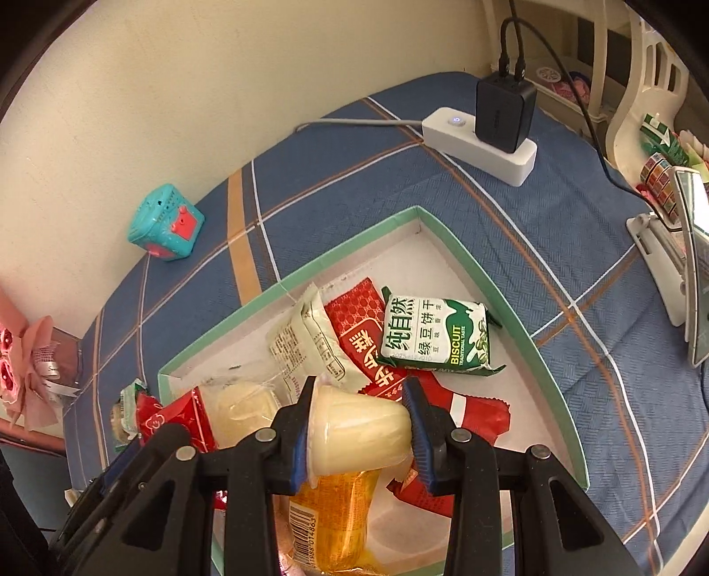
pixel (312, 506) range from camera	12.0 cm
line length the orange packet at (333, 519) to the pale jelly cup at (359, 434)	7.3 cm
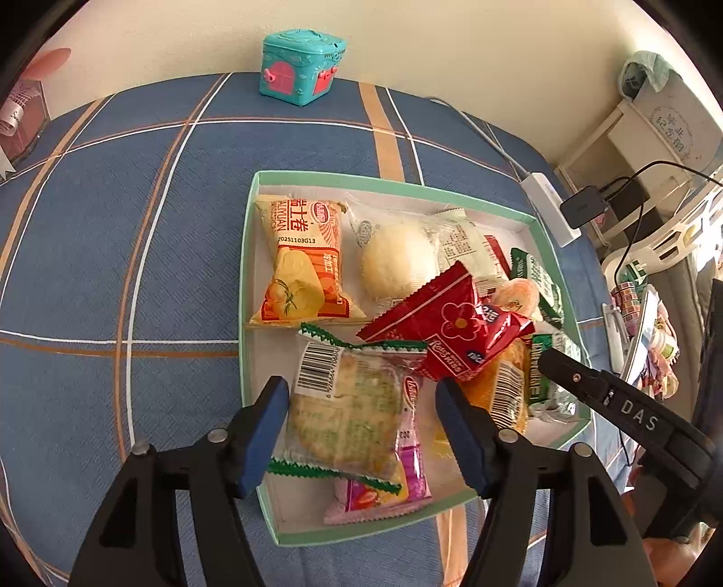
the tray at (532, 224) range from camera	26.0 cm
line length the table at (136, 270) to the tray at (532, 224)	37.7 cm
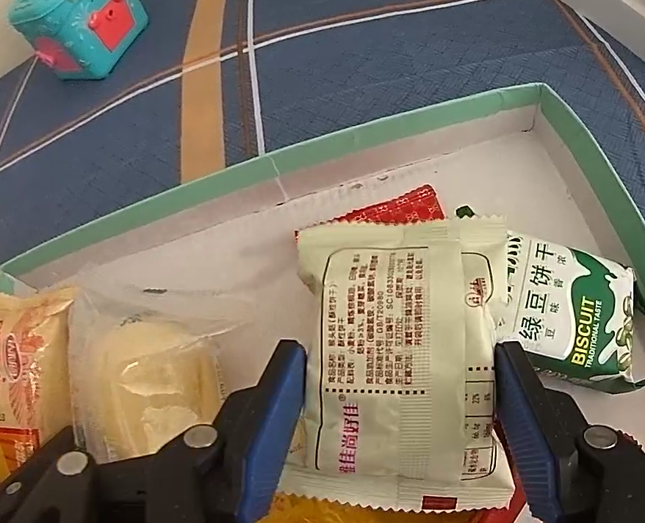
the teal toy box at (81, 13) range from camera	24.4 cm
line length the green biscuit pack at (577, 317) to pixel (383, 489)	7.7 cm
